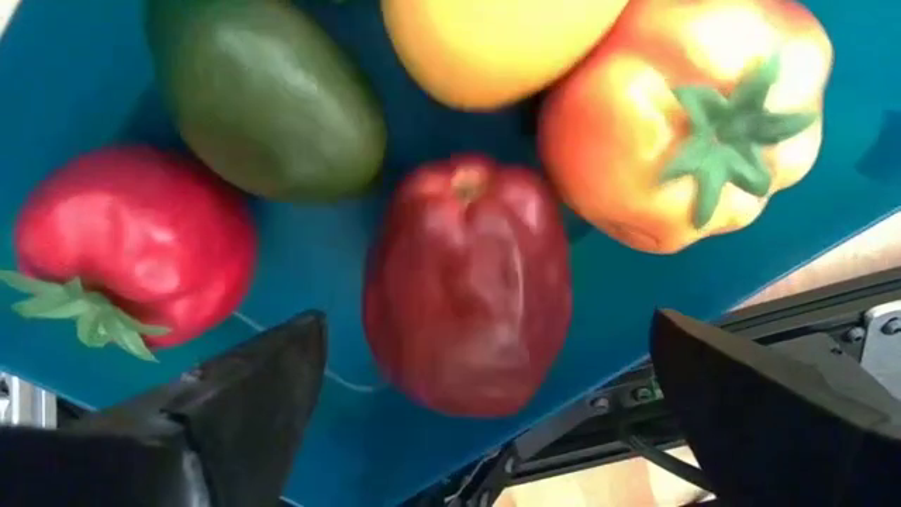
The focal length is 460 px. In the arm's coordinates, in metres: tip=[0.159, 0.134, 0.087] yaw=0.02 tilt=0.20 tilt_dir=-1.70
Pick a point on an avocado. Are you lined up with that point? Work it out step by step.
Avocado: pixel (268, 92)
Going straight down, the gripper lands at: (486, 267)
Gap right in the image ≈ -0.059 m
Gap up in the image ≈ 0.046 m
Image right, in the arm's axes = (cos(yaw), sin(yaw)) = (cos(0.02), sin(0.02)) = (1.000, 0.020)
Image up, in the arm's axes = (-sin(yaw), cos(yaw)) = (-0.020, 1.000)
Move = gap right × image right + gap up × image up = -0.059 × (1.000, 0.020) + 0.046 × (-0.020, 1.000) = (-0.060, 0.045) m
New position = tip + move = (0.159, 0.134) + (-0.060, 0.045) = (0.099, 0.179) m
Length of the move = √((-0.060)² + 0.045²) = 0.075 m
Lined up (within 0.02 m)? 0.075 ≥ 0.02, so no
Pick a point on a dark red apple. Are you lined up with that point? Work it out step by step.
Dark red apple: pixel (469, 288)
Going straight down, the gripper lands at: (486, 267)
Gap right in the image ≈ -0.005 m
Gap up in the image ≈ -0.007 m
Image right, in the arm's axes = (cos(yaw), sin(yaw)) = (cos(0.02), sin(0.02)) = (1.000, 0.020)
Image up, in the arm's axes = (-sin(yaw), cos(yaw)) = (-0.020, 1.000)
Move = gap right × image right + gap up × image up = -0.005 × (1.000, 0.020) + (-0.007) × (-0.020, 1.000) = (-0.005, -0.007) m
New position = tip + move = (0.159, 0.134) + (-0.005, -0.007) = (0.154, 0.127) m
Length of the move = √((-0.005)² + (-0.007)²) = 0.009 m
Lined up (within 0.02 m)? 0.009 < 0.02, so yes
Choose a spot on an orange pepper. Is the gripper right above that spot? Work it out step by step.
Orange pepper: pixel (691, 120)
Going straight down, the gripper lands at: (486, 267)
Gap right in the image ≈ 0.052 m
Gap up in the image ≈ 0.040 m
Image right, in the arm's axes = (cos(yaw), sin(yaw)) = (cos(0.02), sin(0.02)) = (1.000, 0.020)
Image up, in the arm's axes = (-sin(yaw), cos(yaw)) = (-0.020, 1.000)
Move = gap right × image right + gap up × image up = 0.052 × (1.000, 0.020) + 0.040 × (-0.020, 1.000) = (0.051, 0.041) m
New position = tip + move = (0.159, 0.134) + (0.051, 0.041) = (0.210, 0.175) m
Length of the move = √(0.051² + 0.041²) = 0.065 m
Lined up (within 0.02 m)? 0.065 ≥ 0.02, so no
